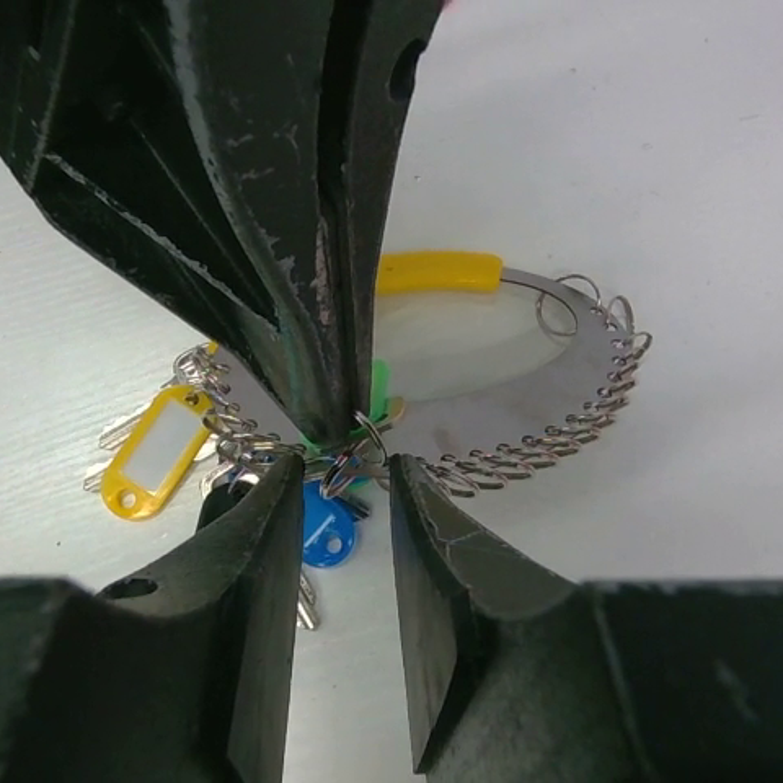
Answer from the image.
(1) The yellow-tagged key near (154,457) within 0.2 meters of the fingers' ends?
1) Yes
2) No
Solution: 1)
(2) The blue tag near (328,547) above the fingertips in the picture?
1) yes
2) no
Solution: 2)
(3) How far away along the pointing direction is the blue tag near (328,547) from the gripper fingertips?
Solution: 0.7 centimeters
